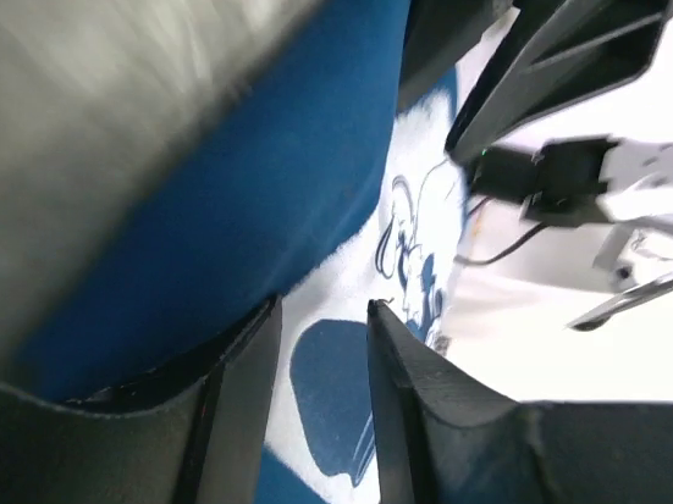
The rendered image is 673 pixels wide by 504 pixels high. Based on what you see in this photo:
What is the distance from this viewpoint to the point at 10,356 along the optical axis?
0.08m

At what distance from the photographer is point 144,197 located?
0.10 metres

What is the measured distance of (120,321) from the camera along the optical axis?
0.10 m

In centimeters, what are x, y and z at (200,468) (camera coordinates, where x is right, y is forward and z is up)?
(-2.1, 7.4, -3.4)

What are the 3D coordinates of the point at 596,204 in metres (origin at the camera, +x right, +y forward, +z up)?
(0.247, 0.450, 0.045)

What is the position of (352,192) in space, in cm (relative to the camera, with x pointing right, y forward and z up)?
(0.5, 16.4, 2.0)

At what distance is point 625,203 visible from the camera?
437mm

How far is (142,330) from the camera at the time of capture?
100 mm

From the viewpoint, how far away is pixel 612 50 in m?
0.18

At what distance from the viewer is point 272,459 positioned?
0.516 ft

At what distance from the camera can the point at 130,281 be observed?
0.10m

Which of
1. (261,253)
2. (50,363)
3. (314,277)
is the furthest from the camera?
(314,277)

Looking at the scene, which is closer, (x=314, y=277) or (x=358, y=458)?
(x=314, y=277)

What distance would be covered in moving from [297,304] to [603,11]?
0.14 m

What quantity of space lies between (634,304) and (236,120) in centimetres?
102.2

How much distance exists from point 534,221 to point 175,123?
1.537 ft

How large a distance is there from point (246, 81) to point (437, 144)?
0.463ft

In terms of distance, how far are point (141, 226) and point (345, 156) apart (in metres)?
0.07

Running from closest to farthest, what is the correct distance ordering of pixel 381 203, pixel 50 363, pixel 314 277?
pixel 50 363 → pixel 314 277 → pixel 381 203

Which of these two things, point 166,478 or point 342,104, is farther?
point 342,104

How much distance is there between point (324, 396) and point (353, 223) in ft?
0.21

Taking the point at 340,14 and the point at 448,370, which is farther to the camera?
the point at 340,14

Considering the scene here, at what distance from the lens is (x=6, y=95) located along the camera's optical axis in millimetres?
65
